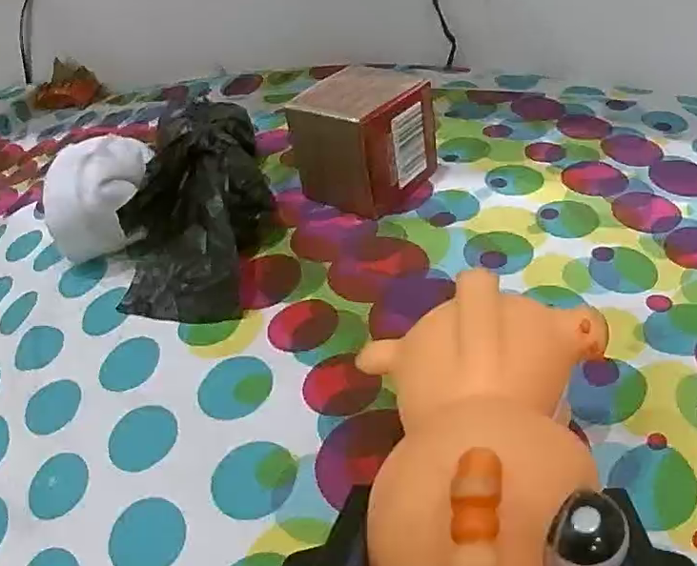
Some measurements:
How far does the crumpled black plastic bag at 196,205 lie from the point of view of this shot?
8.2 inches.
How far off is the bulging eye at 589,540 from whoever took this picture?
2.8 inches.
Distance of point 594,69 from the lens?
11.9 inches.
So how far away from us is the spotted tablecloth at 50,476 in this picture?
6.5 inches.
